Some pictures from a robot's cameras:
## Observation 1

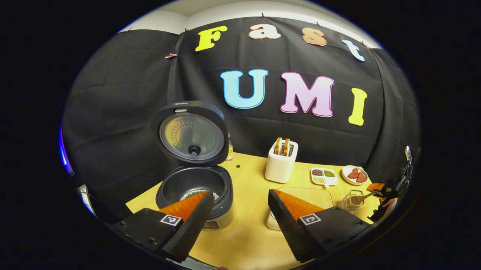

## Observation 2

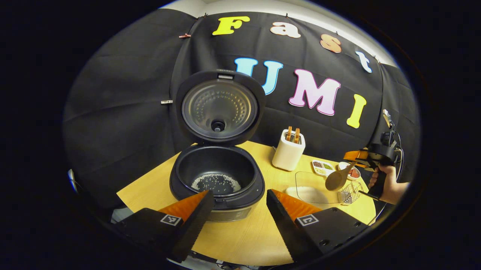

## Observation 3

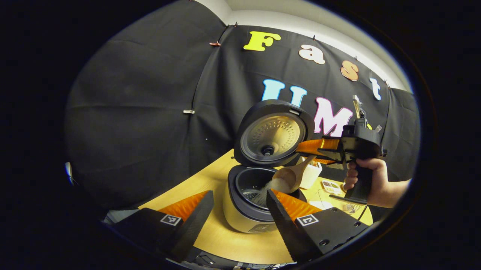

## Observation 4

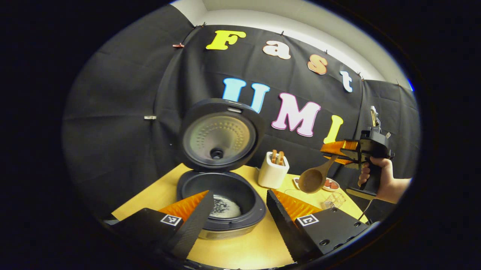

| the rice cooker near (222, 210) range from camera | 31.2 cm |
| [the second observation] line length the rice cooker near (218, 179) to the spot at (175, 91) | 85.7 cm |
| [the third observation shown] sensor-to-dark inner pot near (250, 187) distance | 39.3 cm |
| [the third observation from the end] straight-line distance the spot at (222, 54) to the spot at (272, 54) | 36.8 cm |
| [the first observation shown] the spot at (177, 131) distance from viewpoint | 31.5 cm |
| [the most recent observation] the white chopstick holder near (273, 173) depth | 55.2 cm |
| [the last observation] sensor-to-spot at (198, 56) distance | 71.7 cm |
